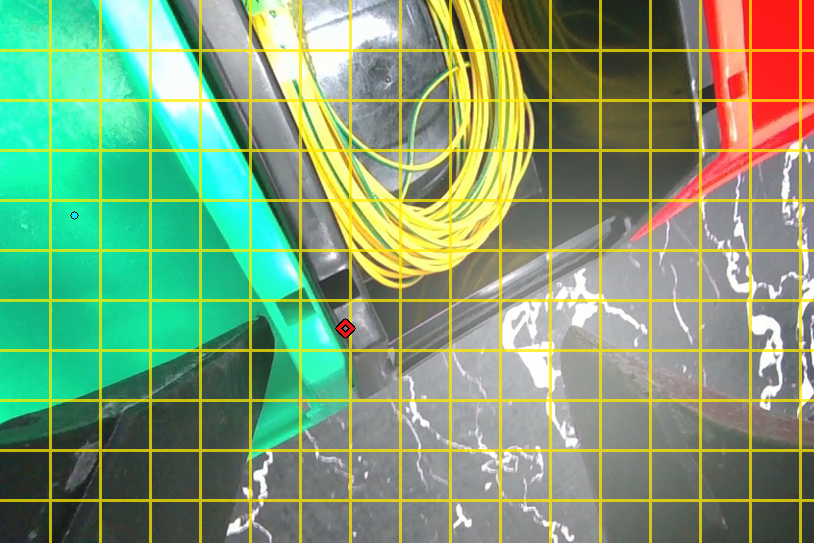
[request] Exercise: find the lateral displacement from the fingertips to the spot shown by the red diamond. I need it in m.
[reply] Left by 0.015 meters.
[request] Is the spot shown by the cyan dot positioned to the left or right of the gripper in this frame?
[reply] Left.
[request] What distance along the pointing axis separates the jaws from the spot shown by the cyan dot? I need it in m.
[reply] 0.025 meters.
